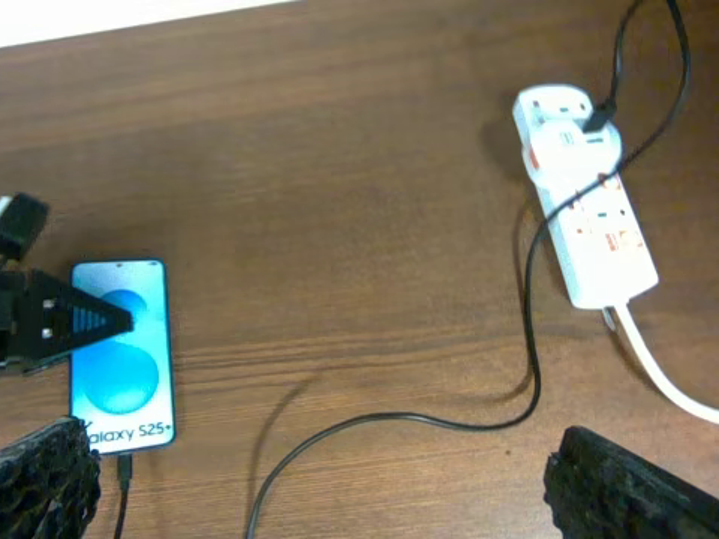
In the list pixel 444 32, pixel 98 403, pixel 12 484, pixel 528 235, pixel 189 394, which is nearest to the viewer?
pixel 12 484

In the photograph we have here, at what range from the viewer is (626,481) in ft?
0.25

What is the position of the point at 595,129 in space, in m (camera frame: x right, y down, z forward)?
(0.187, -0.112, 0.400)

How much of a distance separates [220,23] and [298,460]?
0.47 meters

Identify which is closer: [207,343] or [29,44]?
[207,343]

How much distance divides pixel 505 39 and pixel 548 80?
0.07 m

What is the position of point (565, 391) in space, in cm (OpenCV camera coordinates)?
(15.9, 9.5, 38.7)

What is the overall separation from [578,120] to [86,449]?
42.2 cm

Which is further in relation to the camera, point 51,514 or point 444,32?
point 444,32

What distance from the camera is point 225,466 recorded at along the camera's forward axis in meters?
0.37

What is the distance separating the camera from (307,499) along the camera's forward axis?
358 mm

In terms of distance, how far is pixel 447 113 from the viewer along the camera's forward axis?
485 mm

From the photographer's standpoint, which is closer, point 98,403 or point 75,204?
point 98,403

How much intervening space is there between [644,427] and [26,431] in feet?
1.59

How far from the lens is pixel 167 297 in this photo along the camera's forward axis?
41.5 centimetres

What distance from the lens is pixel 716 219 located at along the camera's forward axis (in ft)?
1.45

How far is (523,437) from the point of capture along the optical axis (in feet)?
1.23

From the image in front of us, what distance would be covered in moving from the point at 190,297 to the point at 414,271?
0.641 ft

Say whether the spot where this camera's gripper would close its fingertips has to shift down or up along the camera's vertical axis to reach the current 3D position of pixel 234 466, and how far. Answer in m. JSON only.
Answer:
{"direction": "down", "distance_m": 0.116}

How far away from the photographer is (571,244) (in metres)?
0.41

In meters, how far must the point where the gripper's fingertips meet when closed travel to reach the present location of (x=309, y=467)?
0.30

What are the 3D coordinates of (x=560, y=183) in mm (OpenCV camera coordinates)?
(168, -72, 419)

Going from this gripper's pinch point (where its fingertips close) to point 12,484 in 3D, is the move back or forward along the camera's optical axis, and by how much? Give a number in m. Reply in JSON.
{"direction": "back", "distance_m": 0.026}

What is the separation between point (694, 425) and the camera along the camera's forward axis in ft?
1.24

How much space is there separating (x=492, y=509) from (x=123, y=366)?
0.30 meters

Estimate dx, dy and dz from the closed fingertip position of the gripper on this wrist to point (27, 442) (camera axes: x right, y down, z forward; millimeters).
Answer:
(-47, -6, -19)

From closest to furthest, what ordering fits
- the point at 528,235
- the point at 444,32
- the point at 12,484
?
the point at 12,484
the point at 528,235
the point at 444,32
